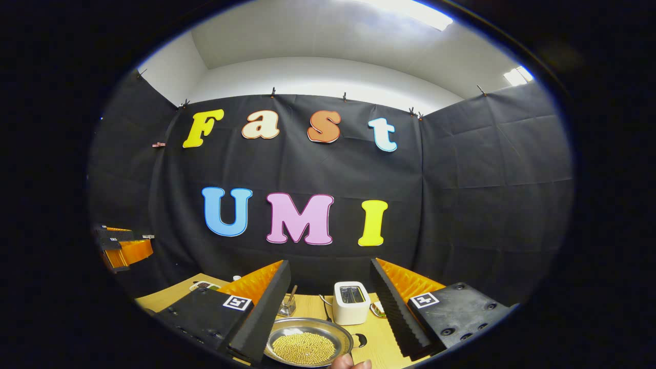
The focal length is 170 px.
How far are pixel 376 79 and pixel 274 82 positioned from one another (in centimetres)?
111.5

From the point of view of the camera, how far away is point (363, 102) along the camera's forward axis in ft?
3.68

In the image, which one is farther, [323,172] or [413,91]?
[413,91]

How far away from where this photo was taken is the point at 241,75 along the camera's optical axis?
1.05m

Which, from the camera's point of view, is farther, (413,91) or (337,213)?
(413,91)

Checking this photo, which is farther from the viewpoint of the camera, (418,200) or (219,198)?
(418,200)

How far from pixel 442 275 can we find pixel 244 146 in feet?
5.04

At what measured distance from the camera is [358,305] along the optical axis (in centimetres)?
43.9

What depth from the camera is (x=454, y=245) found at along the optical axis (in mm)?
714

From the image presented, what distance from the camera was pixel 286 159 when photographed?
93.5cm

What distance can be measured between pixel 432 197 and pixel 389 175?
0.35 m

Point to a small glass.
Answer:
[287, 306]

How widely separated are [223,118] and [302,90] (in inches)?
27.29

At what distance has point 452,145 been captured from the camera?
2.854 ft

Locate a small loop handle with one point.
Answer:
(361, 339)

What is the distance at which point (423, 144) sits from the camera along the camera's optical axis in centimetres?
111.5

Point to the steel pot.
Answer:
[307,342]

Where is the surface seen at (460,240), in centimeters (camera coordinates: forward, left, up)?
(68.8, -77.9, -34.9)

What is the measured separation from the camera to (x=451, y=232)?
30.15 inches

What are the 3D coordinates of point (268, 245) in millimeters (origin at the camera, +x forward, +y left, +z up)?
(848, 344, -373)

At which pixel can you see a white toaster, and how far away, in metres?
(351,302), 0.466 metres
